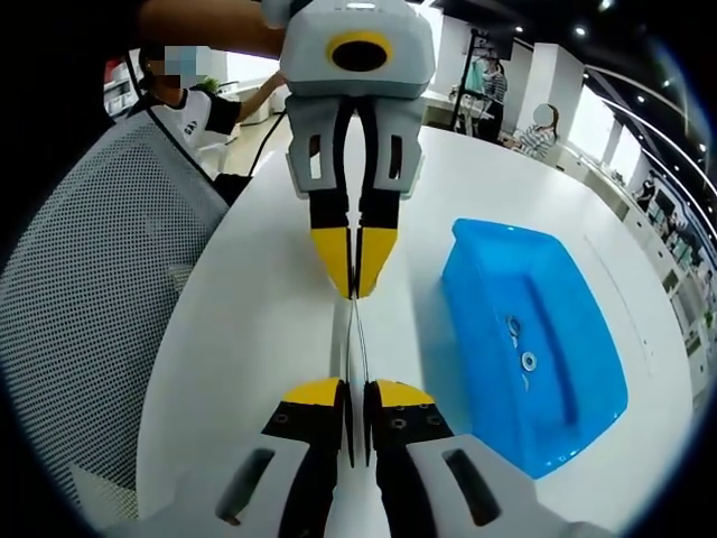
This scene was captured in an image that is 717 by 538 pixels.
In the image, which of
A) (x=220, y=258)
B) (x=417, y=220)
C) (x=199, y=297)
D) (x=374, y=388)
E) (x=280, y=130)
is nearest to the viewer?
(x=374, y=388)

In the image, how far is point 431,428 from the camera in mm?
64

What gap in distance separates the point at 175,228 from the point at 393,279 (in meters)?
0.213

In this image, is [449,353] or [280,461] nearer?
[280,461]

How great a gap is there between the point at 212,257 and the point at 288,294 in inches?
3.48

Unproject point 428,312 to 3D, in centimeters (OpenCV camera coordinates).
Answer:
(5.0, 2.8, 16.7)

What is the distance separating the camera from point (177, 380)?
4.35 inches

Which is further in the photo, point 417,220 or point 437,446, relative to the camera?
point 417,220

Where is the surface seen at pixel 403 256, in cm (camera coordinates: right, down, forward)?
(3.8, -1.6, 20.4)

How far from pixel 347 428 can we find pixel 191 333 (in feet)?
0.410

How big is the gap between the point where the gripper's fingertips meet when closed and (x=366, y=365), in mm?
13

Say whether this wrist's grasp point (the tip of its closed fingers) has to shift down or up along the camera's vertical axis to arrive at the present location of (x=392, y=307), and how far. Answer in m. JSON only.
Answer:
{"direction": "up", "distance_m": 0.038}

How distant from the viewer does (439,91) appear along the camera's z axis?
297.1 centimetres

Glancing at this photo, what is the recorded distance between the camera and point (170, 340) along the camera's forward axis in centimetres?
12.8

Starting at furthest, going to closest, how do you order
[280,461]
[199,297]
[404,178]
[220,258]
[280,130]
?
1. [280,130]
2. [220,258]
3. [199,297]
4. [404,178]
5. [280,461]

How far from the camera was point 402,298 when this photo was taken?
17.4cm

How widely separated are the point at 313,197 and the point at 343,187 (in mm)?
18

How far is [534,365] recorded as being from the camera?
0.134 m

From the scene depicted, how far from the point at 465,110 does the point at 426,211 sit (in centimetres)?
201.7

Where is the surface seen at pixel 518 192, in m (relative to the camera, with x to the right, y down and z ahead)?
(0.290, -0.151, 0.347)

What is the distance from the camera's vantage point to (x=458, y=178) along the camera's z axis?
335 millimetres

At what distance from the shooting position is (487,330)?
0.378ft

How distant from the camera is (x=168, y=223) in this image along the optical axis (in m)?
0.168

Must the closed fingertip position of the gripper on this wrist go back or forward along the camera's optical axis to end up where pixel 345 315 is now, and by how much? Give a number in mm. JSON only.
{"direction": "forward", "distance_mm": 35}

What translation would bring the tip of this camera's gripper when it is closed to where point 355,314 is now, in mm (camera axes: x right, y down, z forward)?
(-7, -34, 36)

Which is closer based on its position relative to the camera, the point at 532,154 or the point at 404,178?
the point at 404,178

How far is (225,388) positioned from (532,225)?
394 mm
